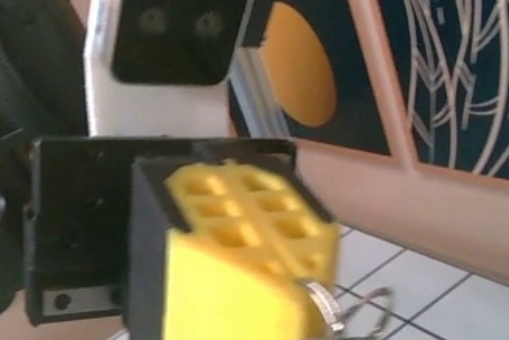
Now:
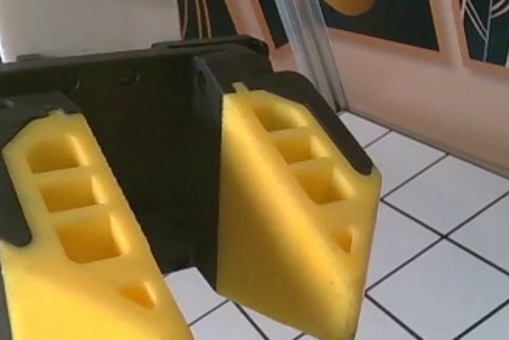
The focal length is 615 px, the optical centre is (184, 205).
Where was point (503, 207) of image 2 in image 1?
[458, 294]
